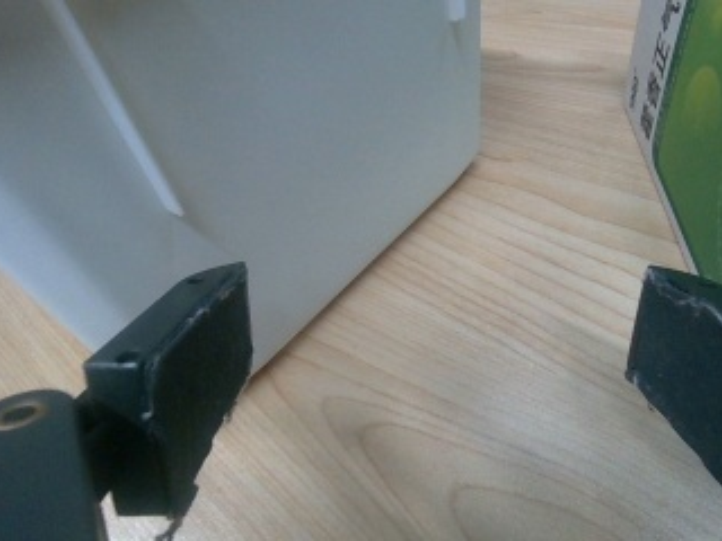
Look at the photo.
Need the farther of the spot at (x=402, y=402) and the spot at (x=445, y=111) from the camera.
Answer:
the spot at (x=445, y=111)
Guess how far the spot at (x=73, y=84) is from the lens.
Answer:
8.2 centimetres
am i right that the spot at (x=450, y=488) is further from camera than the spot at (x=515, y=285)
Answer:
no
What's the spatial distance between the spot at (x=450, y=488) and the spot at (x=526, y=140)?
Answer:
15.7 centimetres
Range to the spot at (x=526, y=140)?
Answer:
21.6 centimetres
